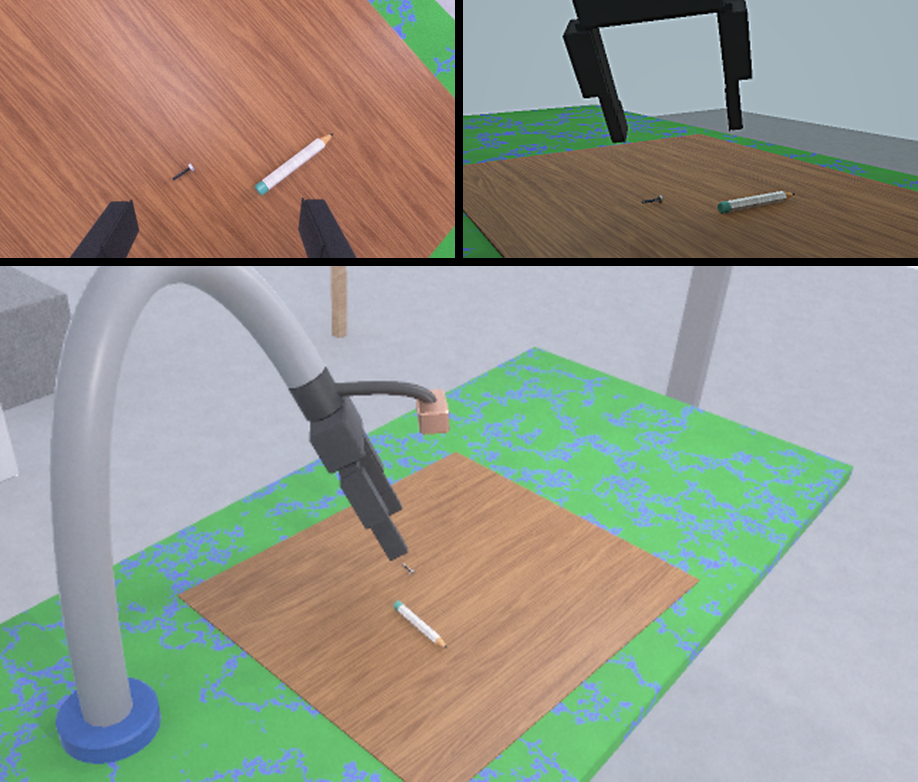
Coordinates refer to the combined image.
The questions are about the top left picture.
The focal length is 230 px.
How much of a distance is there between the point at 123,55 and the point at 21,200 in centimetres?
14.3

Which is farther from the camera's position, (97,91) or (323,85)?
(323,85)

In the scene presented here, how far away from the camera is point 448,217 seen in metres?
0.224

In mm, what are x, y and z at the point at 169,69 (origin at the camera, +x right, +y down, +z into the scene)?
(-52, -54, 207)

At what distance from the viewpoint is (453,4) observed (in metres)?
1.223

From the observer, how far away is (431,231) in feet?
0.724

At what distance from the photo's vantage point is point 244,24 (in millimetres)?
219

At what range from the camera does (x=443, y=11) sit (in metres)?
0.248

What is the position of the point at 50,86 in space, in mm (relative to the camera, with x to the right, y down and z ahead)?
(-149, -36, 195)

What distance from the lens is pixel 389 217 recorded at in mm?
217

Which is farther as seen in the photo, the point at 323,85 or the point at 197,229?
the point at 323,85

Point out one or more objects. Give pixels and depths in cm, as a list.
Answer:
- pencil [291, 165]: 20.2 cm
- bolt [183, 172]: 19.6 cm

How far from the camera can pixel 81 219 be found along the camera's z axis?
0.618 feet

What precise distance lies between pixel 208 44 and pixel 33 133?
6.51 inches

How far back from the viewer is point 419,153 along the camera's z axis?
227 mm

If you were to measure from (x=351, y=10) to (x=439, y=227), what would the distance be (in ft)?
0.752

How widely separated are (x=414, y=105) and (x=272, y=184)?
0.554ft
